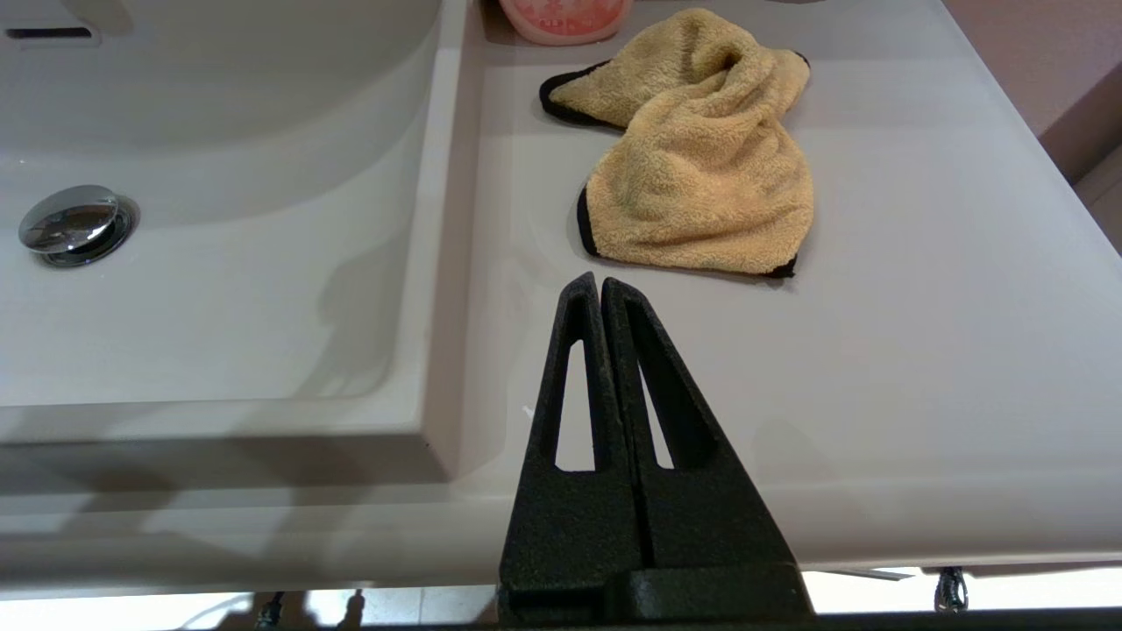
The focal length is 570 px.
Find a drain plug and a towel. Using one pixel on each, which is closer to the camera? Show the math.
Drain plug: at (75, 226), depth ≈ 40.5 cm
Towel: at (695, 202), depth ≈ 30.1 cm
Depths: 30.1 < 40.5
Closer to the camera: towel
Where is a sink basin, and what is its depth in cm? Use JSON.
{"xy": [255, 112], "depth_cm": 42.7}
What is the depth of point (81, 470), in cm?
23.1
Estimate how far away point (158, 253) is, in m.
0.397
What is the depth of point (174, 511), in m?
0.248
